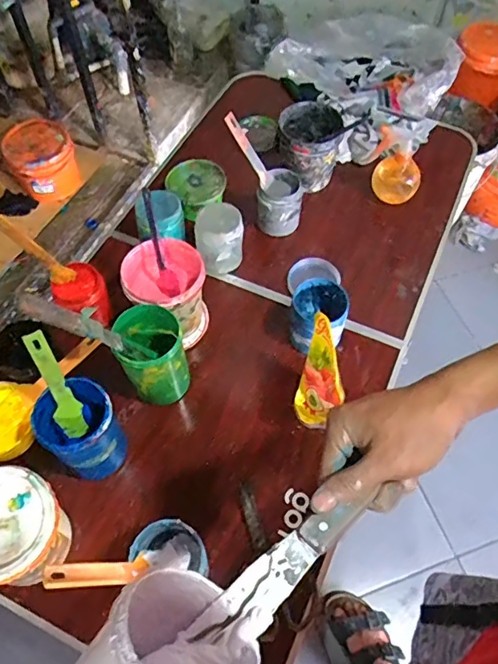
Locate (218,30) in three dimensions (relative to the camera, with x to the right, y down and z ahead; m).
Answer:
(-0.133, -1.290, 2.220)

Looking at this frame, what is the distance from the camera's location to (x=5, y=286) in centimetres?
161.8

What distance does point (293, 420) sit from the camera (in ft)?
2.629

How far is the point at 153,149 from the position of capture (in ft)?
6.093

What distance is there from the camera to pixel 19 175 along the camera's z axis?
5.740 ft

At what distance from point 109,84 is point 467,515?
6.431ft

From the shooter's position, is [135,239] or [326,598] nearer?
[135,239]

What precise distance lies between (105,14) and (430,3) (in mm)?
1210

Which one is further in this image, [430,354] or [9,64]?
[430,354]

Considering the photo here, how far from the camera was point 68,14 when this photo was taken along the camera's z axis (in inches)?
71.81

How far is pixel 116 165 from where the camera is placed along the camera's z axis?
1.920m

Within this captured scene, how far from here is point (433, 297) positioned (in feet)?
6.369

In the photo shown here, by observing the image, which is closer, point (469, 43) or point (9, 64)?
point (469, 43)

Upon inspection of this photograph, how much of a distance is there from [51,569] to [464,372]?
0.438 m

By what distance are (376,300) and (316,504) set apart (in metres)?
0.807

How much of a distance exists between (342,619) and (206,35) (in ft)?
7.377

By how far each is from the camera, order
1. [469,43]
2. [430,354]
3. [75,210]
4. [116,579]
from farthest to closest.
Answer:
[430,354], [75,210], [469,43], [116,579]

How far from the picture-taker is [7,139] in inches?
70.28

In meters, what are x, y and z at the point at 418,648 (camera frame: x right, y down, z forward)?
(0.248, 0.463, 0.758)

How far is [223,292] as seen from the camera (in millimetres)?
941

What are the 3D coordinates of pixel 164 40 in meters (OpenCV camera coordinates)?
(-0.358, -1.231, 2.189)

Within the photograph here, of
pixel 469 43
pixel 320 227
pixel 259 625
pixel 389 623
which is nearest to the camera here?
pixel 259 625

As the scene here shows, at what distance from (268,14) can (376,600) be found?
2.148 m
